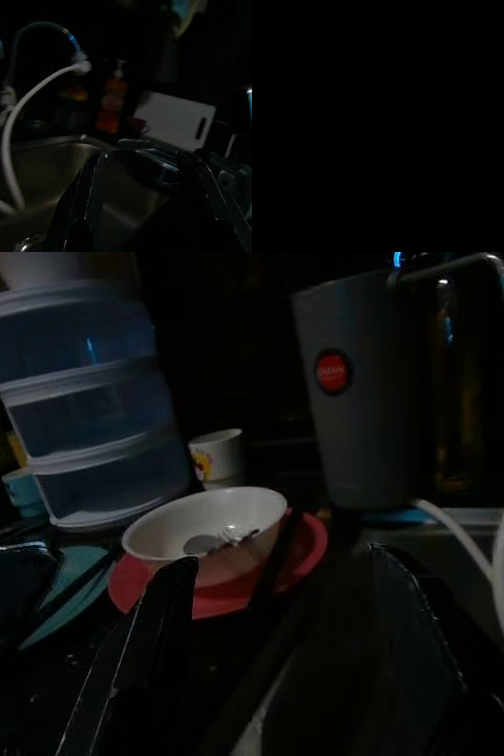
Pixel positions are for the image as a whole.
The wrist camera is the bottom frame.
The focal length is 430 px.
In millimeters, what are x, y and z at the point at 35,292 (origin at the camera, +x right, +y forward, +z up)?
(-244, 477, 239)

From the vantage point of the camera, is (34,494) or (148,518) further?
(34,494)

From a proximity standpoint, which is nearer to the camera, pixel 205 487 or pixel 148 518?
pixel 148 518

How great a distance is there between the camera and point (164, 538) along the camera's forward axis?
42.2 cm

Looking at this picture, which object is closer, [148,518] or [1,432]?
[148,518]

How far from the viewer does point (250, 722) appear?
26.5cm

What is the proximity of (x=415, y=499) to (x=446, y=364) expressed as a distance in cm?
14.0

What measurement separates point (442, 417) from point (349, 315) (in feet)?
0.48

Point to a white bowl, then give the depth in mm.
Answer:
(205, 529), 437 mm

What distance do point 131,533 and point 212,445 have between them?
0.24 m

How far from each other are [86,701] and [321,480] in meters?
0.54

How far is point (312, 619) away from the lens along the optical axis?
35.7 cm

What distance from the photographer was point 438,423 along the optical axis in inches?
17.65

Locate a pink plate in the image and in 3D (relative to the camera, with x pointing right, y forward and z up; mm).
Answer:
(298, 557), at (38, 352, -43)

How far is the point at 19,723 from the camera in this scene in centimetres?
25.9

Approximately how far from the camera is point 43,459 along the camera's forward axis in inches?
22.85

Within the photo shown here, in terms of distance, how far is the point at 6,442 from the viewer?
0.77 metres

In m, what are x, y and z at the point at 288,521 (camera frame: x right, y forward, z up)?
(0.035, 0.403, -0.016)

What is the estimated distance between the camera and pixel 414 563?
9.7cm
